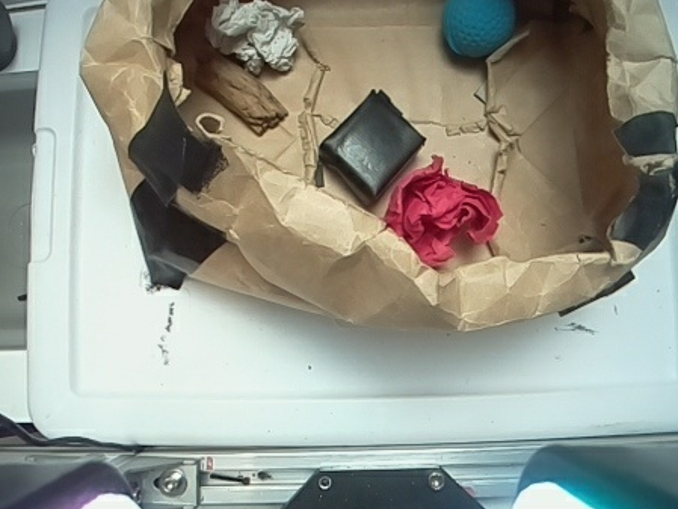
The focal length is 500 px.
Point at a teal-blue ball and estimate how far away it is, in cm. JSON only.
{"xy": [479, 9], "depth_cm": 26.5}
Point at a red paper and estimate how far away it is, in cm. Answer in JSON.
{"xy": [435, 209], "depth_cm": 26.7}
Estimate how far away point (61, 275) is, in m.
0.303
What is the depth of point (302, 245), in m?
0.211
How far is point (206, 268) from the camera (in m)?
0.288
